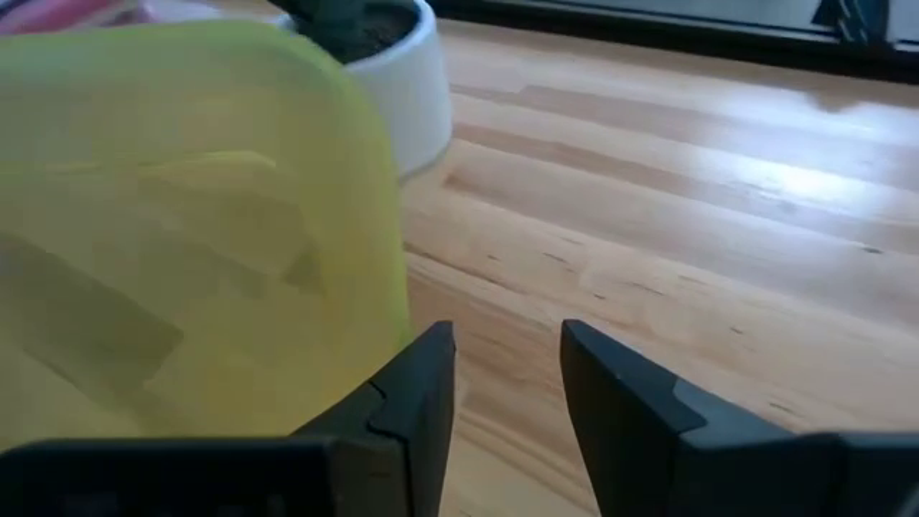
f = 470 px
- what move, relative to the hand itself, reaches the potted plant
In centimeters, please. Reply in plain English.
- To get to the potted plant: 6.1 cm to the left, 8.2 cm up and 17.8 cm forward.
